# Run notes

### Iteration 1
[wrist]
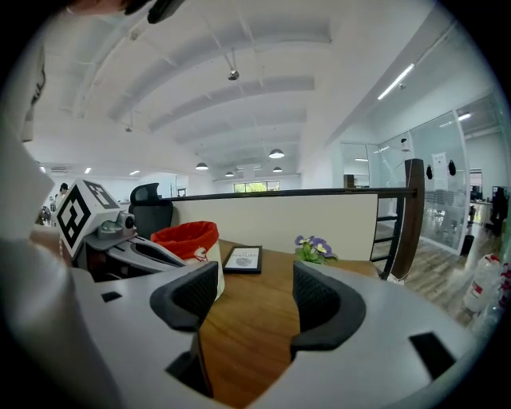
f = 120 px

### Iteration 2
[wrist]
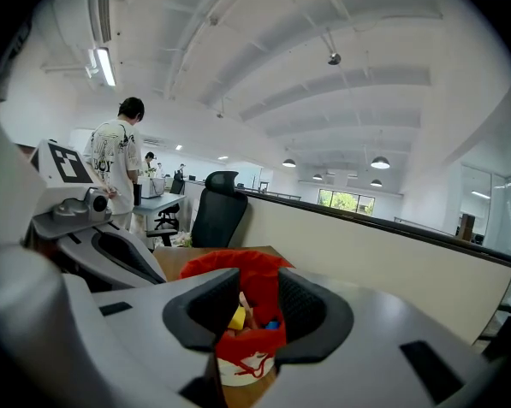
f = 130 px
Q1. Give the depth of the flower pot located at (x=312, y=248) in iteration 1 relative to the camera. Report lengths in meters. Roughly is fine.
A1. 0.3 m.

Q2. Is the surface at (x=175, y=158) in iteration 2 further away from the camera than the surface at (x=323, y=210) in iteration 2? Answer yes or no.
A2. Yes.

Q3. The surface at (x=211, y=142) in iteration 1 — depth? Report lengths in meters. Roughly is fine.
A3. 4.8 m.

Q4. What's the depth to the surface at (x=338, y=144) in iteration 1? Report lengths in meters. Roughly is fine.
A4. 2.8 m.

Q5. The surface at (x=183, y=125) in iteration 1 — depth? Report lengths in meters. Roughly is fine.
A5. 3.5 m.

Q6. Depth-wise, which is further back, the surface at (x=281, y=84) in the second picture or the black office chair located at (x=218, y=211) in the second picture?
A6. The surface at (x=281, y=84) in the second picture.

